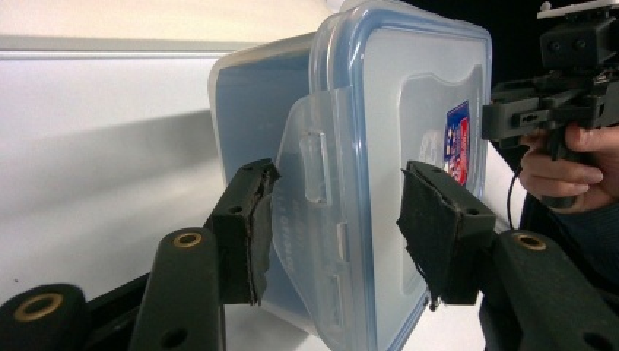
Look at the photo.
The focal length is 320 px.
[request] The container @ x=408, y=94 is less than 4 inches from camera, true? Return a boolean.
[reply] False
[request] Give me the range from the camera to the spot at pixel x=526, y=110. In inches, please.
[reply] 8.2 inches.
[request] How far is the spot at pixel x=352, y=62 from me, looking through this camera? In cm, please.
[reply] 8.7 centimetres.
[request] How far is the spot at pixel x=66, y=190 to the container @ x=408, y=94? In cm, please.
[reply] 15.3 centimetres.
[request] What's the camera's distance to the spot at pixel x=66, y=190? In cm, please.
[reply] 13.6 centimetres.
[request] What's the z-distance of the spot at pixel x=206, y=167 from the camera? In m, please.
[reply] 0.183 metres.
